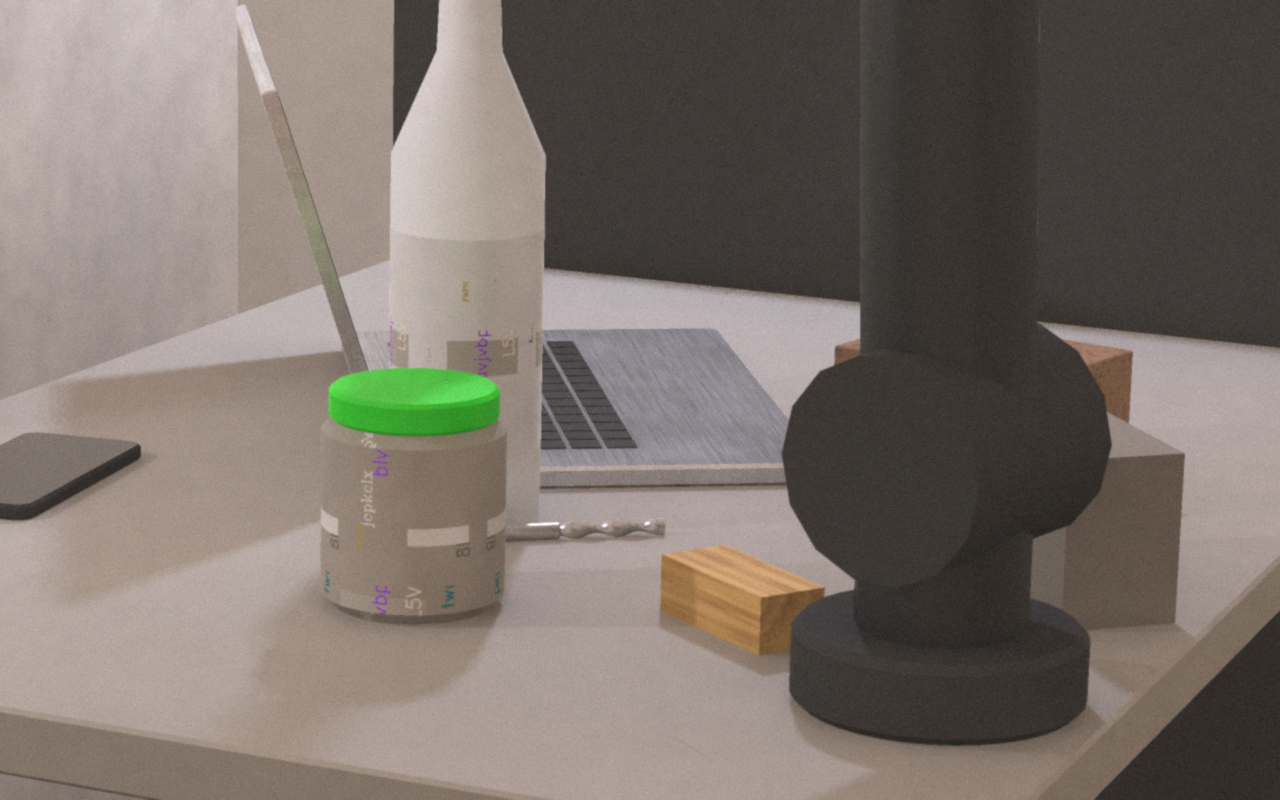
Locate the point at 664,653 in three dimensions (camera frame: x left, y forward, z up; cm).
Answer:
(-1.1, 165.3, -11.3)

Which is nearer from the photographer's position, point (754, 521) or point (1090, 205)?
point (754, 521)

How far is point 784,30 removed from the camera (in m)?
2.40

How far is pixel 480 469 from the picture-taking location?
1.68 meters

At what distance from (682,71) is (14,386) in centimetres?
48.0

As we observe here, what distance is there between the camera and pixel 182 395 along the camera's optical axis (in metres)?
2.12

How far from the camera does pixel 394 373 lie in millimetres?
1723

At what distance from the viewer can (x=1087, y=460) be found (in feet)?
5.14

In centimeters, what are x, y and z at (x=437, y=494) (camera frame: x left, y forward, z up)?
(9.1, 167.0, -4.3)

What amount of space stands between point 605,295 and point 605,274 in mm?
69

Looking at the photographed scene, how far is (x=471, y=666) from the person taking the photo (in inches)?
64.07

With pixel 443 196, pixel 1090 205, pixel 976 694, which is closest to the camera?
pixel 976 694

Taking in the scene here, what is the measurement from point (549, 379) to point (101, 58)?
1.573 feet

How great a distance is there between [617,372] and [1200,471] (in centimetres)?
35.2

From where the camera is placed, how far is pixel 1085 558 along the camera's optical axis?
169.5 centimetres

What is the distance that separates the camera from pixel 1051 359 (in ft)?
5.14

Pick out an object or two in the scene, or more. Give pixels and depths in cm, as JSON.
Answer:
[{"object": "jar", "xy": [413, 496], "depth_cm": 166.8}]

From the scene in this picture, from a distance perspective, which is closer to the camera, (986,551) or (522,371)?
(986,551)
